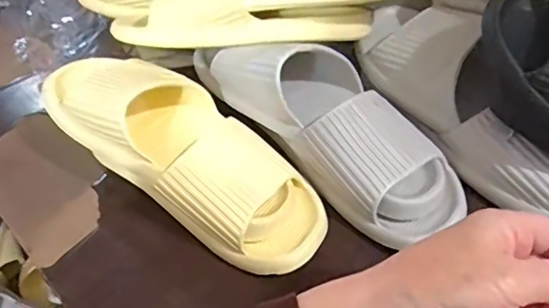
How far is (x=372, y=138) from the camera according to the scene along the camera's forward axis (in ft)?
1.487

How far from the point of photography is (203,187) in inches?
17.10

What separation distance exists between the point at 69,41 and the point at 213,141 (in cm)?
30.6

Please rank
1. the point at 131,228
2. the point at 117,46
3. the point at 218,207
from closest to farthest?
1. the point at 218,207
2. the point at 131,228
3. the point at 117,46

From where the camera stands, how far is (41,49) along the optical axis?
645mm

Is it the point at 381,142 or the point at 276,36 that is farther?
the point at 276,36

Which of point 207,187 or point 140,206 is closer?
point 207,187

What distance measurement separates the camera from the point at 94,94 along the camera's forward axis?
1.489ft

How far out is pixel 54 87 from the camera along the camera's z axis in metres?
0.489

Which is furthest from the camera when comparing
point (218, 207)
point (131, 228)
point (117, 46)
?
point (117, 46)

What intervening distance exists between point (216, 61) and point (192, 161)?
0.369 ft

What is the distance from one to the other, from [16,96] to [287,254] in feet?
1.236

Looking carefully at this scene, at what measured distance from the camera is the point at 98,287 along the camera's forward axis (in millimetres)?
455

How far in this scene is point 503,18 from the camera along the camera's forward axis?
0.427 metres

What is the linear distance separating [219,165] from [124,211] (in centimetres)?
10.7

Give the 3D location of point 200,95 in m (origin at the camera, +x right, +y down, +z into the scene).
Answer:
(-0.069, -0.055, 0.498)

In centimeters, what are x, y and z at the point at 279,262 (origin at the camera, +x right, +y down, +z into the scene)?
(0.4, 8.8, 43.0)

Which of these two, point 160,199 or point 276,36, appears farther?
point 276,36

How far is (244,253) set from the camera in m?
0.426

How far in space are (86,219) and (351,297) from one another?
0.950 ft

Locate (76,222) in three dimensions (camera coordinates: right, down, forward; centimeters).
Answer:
(-17.9, 6.2, 48.0)

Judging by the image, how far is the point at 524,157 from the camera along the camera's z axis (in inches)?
17.78

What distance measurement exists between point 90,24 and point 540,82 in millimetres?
534
